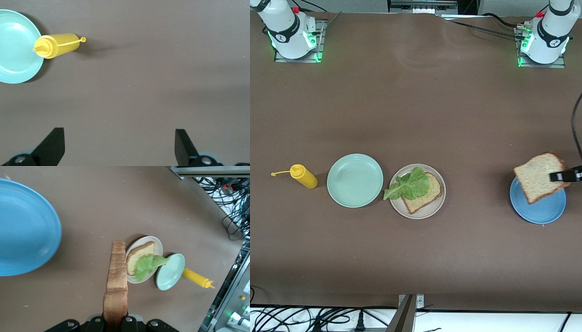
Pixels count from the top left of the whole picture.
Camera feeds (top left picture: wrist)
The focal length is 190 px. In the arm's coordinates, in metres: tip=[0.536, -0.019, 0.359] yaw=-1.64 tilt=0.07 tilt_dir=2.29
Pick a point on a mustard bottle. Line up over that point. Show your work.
Mustard bottle: at (57, 46)
Where the gripper would land: (134, 64)
Offset right in the image ≈ -0.154 m
Offset up in the image ≈ 0.062 m
Image right, in the arm's axes = (cos(yaw), sin(yaw)) = (cos(-1.64), sin(-1.64)) = (-0.069, -0.998)
Image up, in the arm's axes = (-sin(yaw), cos(yaw)) = (0.998, -0.069)
Move = offset right × image right + offset up × image up = -0.154 × (-0.069, -0.998) + 0.062 × (0.998, -0.069) = (0.073, 0.149) m
Goal = tip + move = (0.536, -0.019) + (0.073, 0.149) = (0.609, 0.130) m
Distance to move = √(0.073² + 0.149²) = 0.166 m
Lined up to begin with (within 0.02 m)? 0.166 ≥ 0.02, so no
